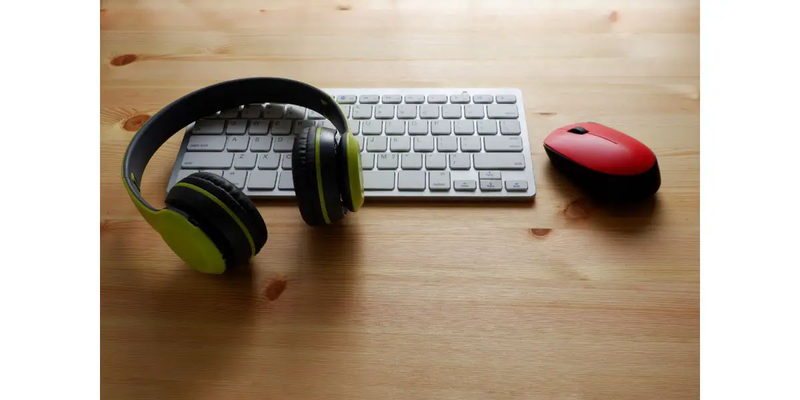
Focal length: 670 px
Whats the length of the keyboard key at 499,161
Roughly 4.2 cm.

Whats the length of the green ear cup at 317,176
Roughly 6.6 cm.

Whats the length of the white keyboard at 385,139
Roughly 28.7 cm.

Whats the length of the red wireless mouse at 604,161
Roughly 9.3 cm.

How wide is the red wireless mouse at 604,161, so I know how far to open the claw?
Roughly 5.3 cm.

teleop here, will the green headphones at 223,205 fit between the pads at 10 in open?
Yes.

